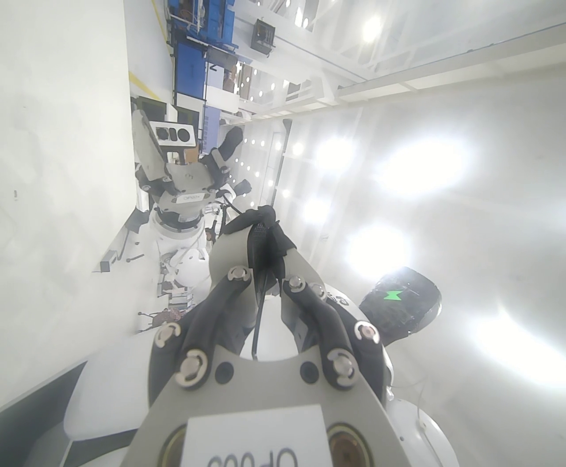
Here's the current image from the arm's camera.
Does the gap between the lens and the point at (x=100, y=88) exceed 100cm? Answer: No.
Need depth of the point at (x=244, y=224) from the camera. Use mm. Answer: 117mm.
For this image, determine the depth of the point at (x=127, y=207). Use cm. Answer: 61.6cm.
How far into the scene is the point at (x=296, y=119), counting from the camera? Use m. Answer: 6.037m.
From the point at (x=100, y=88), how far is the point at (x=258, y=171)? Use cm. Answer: 706.2cm.
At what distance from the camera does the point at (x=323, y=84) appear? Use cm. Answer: 464.5cm.
